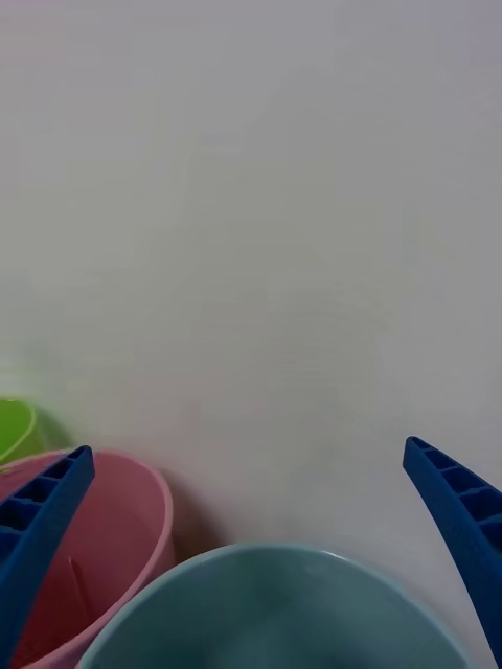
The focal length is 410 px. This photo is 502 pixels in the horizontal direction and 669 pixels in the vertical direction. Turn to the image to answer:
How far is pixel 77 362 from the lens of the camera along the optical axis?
334 millimetres

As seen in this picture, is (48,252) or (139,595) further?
(48,252)

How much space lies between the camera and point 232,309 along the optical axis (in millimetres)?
227

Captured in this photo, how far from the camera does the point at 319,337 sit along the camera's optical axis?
202 millimetres

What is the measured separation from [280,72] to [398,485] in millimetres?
198

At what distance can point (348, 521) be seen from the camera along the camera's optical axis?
0.226 m

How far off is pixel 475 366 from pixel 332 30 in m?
0.145

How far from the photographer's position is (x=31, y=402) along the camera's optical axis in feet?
1.327

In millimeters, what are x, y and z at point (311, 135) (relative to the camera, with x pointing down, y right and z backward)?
(-87, 28, -175)

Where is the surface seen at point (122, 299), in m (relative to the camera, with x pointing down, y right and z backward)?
(-0.026, -0.083, -0.276)

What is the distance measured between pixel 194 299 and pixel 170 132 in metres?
0.090

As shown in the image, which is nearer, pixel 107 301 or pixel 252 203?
pixel 252 203

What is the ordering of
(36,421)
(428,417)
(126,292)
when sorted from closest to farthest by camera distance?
(428,417) → (126,292) → (36,421)

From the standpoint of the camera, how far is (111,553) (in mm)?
316

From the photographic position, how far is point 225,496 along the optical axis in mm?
281

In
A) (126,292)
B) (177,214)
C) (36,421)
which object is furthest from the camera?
(36,421)

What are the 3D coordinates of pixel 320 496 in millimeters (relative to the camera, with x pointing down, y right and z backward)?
(90, 42, -232)

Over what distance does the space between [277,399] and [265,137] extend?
0.132 metres

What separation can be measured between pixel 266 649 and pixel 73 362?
244mm

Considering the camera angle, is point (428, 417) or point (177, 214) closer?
point (428, 417)

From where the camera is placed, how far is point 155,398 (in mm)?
290

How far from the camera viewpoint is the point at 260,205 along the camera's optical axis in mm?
198

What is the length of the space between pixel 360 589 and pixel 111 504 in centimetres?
19.3
